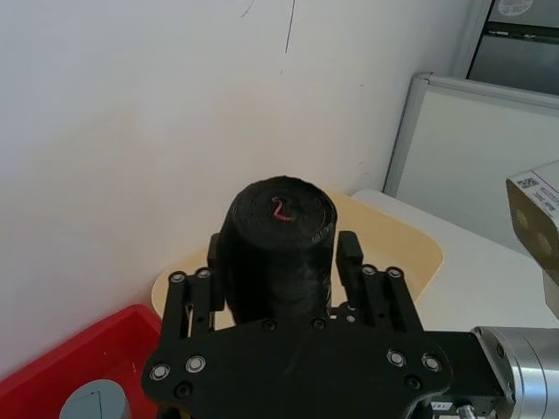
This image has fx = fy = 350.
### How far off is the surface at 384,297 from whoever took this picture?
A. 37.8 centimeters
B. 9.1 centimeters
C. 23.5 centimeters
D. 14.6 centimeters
D

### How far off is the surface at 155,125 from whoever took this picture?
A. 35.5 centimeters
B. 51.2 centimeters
A

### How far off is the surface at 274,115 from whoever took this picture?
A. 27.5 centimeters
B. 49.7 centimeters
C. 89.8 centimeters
B

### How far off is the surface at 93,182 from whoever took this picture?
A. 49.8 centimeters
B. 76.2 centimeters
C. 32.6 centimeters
C

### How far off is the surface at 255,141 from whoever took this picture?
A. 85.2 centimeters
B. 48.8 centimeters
B

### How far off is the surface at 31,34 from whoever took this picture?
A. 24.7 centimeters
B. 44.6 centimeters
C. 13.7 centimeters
A

